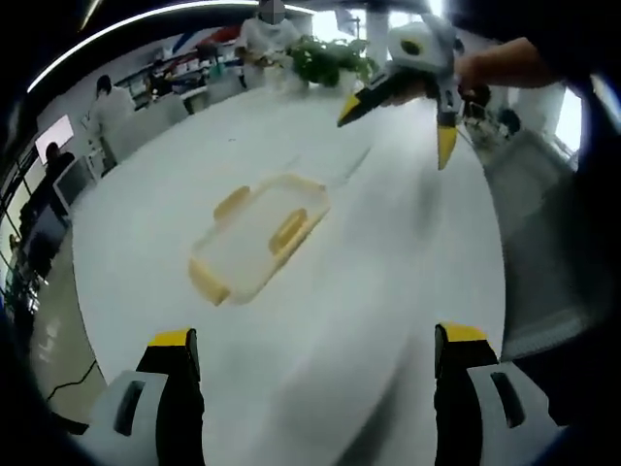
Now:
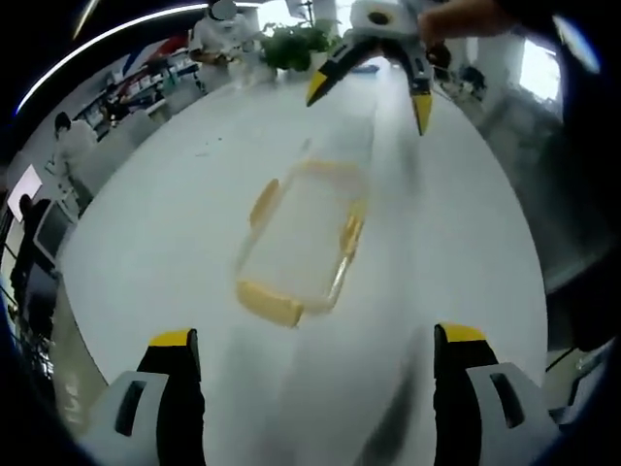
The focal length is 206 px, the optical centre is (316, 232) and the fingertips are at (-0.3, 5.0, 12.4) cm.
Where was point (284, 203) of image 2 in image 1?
[252, 207]
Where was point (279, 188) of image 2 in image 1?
[250, 194]
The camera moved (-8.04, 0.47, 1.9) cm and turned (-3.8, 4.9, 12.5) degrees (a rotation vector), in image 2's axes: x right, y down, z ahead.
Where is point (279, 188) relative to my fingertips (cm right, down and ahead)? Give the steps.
In image 1: (250, 194)
Lens distortion: small
Corrected for the turn = (250, 194) rotated by (3.8, -4.9, -12.5) degrees = (221, 196)
Parallax in x = 221 - 279 = -58 px
Pixels from centre = 221 - 316 = -95 px
Depth = (focal length × move right - pixels from centre × move ahead) / parallax = (206 × (-8.04) - (-95) × 1.9) / (-58) = (-1656.24 - (-180.5)) / (-58) = -1475.74 / (-58) = 25.4 cm
Right of the camera ≈ -4.7 cm
Down from the camera ≈ -5.6 cm
Offset = (right, down, depth) - fingertips = (-4.7, -5.6, 25.4) - (-0.3, 5.0, 12.4) = (-4.4, -10.6, 13.0) cm
If I closed now, would that point be between the fingertips? no
